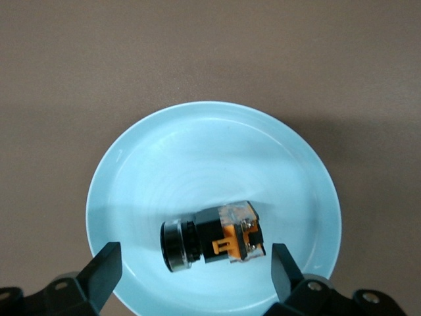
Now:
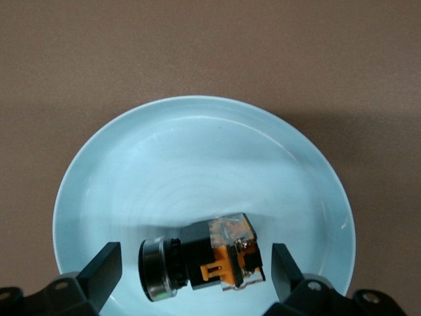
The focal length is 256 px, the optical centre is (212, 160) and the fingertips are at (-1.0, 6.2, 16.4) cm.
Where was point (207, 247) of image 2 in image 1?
[218, 226]
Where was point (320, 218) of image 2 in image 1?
[313, 206]
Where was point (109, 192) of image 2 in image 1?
[132, 183]
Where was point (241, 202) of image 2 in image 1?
[245, 191]
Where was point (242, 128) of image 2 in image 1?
[247, 129]
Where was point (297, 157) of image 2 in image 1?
[294, 153]
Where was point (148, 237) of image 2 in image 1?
[167, 219]
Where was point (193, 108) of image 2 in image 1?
[206, 111]
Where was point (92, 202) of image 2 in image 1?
[117, 192]
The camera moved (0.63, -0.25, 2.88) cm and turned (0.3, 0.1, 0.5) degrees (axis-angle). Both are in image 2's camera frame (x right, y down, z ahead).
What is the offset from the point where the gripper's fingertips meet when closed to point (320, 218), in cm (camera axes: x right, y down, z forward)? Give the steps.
In image 1: (313, 206)
Lens distortion: small
Without the rotation = (313, 206) rotated by (-0.3, -0.1, -0.5) degrees = (313, 206)
Disparity in y = 206 - 218 = -12 px
Pixels from centre = 206 - 160 = 46 px
Depth = (focal length * move down - pixels from centre * move ahead) / disparity = (256 * (-0.25) - 46 * 2.88) / (-12) = (-64 - 132.48) / (-12) = -196.48 / (-12) = 16.4 cm
Right of the camera = (x - centre x) * depth / focal length = (320 - 212) * 16.4 / 256 = 6.9 cm
Down from the camera = (y - centre y) * depth / focal length = (218 - 160) * 16.4 / 256 = 3.7 cm
Offset = (right, down, depth) - fingertips = (6.9, 3.7, 16.4) - (-1.0, 6.2, 16.4) = (7.9, -2.5, 0.0) cm
Between the fingers? no
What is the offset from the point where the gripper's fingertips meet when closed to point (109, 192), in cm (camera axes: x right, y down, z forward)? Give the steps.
In image 1: (132, 183)
Lens distortion: small
Without the rotation = (132, 183) rotated by (-0.3, -0.1, -0.5) degrees = (132, 185)
Disparity in x = 132 - 109 = 23 px
Pixels from centre = 132 - 212 = -80 px
Depth = (focal length * move right - pixels from centre * move ahead) / disparity = (256 * 0.63 - (-80) * 2.88) / 23 = (161.28 - (-230.4)) / 23 = 391.68 / 23 = 17.0 cm
Right of the camera = (x - centre x) * depth / focal length = (109 - 212) * 17.0 / 256 = -6.8 cm
Down from the camera = (y - centre y) * depth / focal length = (192 - 160) * 17.0 / 256 = 2.1 cm
Offset = (right, down, depth) - fingertips = (-6.8, 2.1, 17.0) - (-1.0, 6.2, 16.4) = (-5.8, -4.1, 0.6) cm
Between the fingers? no
